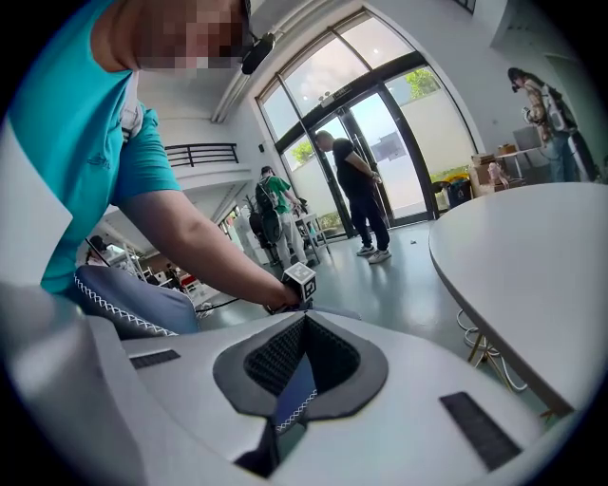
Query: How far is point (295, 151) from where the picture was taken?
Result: roughly 301 centimetres
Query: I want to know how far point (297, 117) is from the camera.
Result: roughly 258 centimetres
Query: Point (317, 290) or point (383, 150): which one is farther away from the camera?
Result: point (383, 150)
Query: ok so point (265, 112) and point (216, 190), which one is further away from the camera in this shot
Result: point (216, 190)
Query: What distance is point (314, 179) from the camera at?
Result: roughly 301 centimetres
